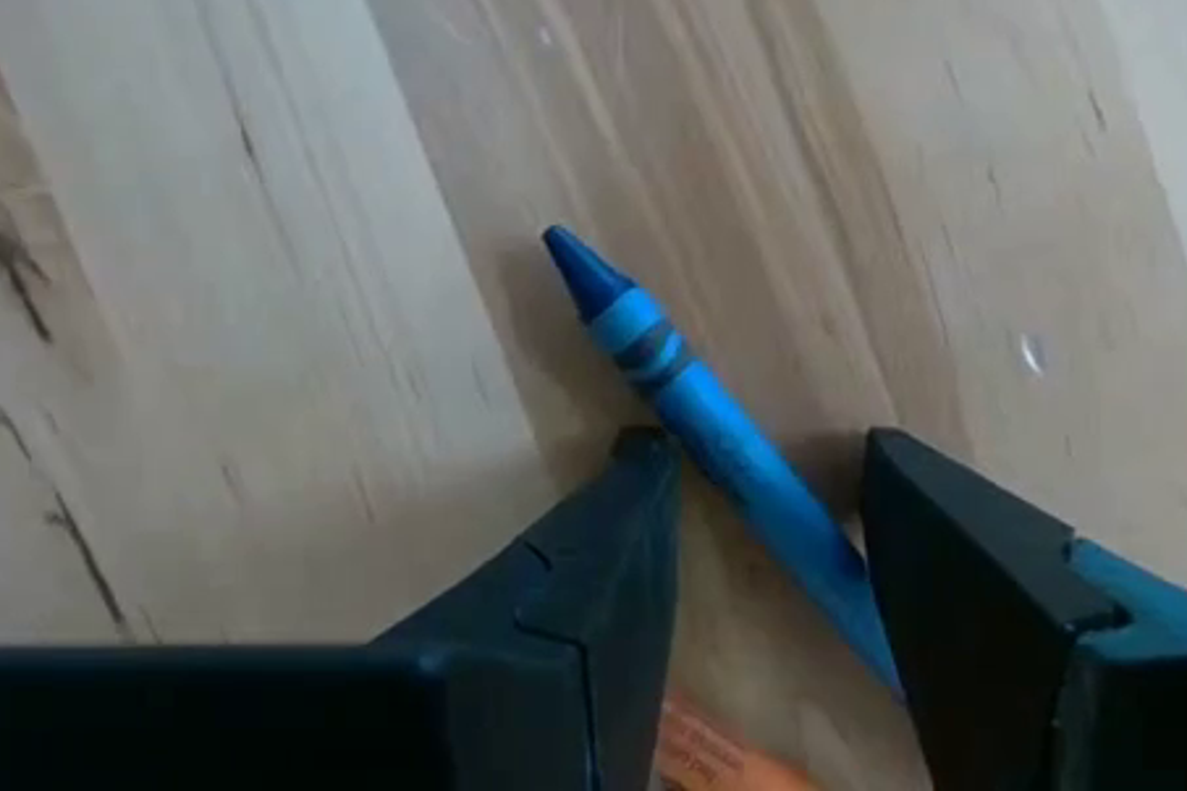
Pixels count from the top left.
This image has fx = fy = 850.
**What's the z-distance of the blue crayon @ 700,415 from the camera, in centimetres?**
Around 9.2 centimetres

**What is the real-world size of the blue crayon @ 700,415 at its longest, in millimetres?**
Around 60 millimetres

